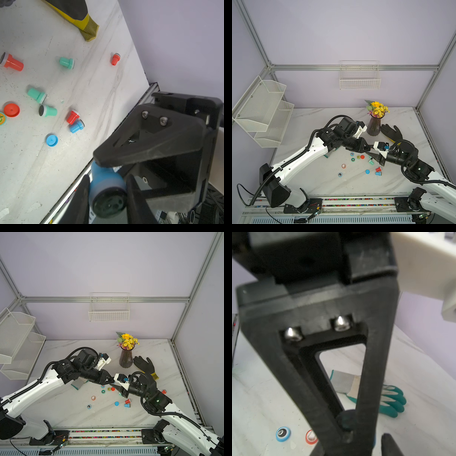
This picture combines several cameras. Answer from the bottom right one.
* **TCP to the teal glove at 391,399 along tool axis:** 26.4 cm.
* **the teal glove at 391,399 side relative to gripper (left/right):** Right.
